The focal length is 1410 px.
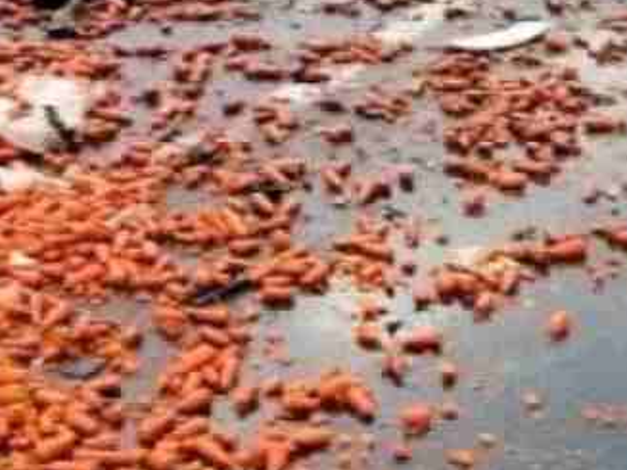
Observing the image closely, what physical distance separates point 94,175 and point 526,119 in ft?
5.34

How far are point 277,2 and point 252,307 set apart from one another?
131 inches

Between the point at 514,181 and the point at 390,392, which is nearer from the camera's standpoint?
the point at 390,392

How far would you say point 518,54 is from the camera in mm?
6217

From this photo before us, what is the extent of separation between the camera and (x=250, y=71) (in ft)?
20.1

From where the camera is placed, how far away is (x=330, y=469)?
340 cm

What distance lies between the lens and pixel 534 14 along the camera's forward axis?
267 inches

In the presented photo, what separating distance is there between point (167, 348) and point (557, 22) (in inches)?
133

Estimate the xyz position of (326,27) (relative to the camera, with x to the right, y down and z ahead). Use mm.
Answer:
(66, -991, 6760)

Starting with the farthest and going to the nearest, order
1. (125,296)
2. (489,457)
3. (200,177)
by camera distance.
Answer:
(200,177)
(125,296)
(489,457)

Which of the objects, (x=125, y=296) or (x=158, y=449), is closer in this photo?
(x=158, y=449)

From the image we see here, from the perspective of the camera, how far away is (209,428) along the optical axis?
11.7ft

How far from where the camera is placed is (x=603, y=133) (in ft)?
17.3

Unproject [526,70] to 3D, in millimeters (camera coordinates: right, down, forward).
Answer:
(914, -708, 6007)

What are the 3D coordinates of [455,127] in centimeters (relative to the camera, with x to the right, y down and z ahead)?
(55, -41, 539)

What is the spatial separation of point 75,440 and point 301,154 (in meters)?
1.99

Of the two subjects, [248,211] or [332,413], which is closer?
[332,413]

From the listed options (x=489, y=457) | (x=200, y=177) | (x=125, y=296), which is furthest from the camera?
(x=200, y=177)

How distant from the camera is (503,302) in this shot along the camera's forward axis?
4.12m

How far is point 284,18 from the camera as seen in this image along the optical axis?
22.7ft

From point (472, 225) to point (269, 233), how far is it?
66 cm

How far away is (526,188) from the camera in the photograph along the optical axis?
4829mm

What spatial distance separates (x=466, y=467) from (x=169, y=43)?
3.67 metres
